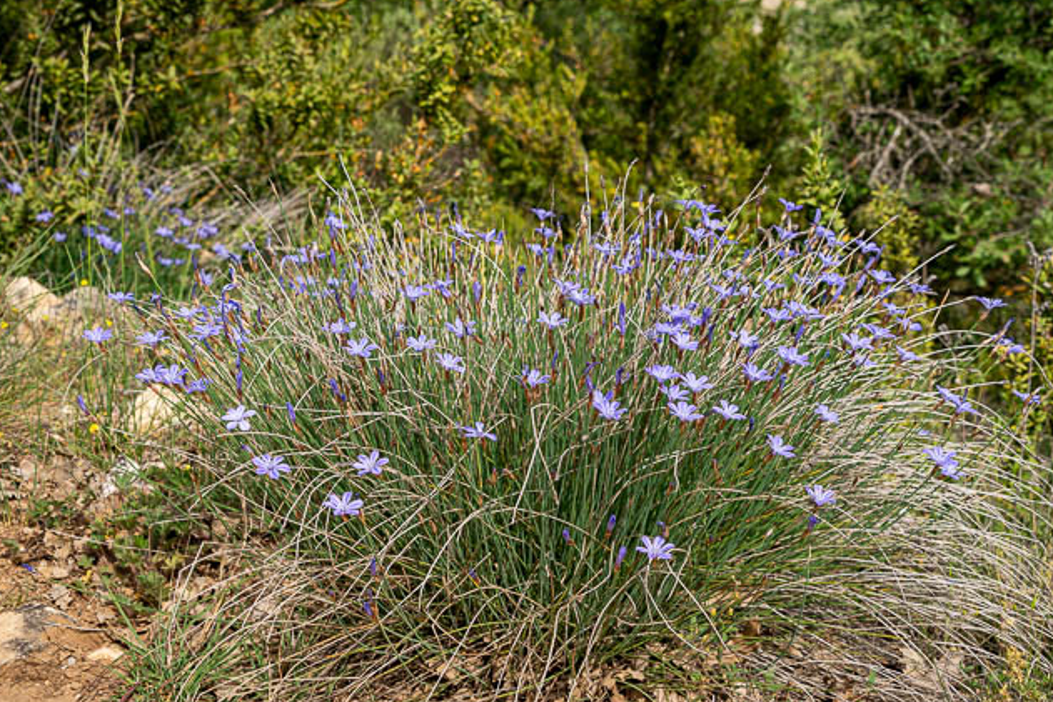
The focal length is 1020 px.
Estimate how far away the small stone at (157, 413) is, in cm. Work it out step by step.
Opposite edges: (153, 385), (153, 434)
Physical size ≈ 16.9 cm
Apparent size = 434 - 385 = 49 px
Depth = focal length * physical size / apparent size = 1020 * 16.9 / 49 = 351.8 cm
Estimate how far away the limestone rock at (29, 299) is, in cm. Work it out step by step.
Opposite edges: (6, 285), (55, 316)
Physical size ≈ 24.8 cm
Apparent size = sqrt((55 - 6)^2 + (316 - 285)^2) = 58 px
Depth = focal length * physical size / apparent size = 1020 * 24.8 / 58 = 436.1 cm
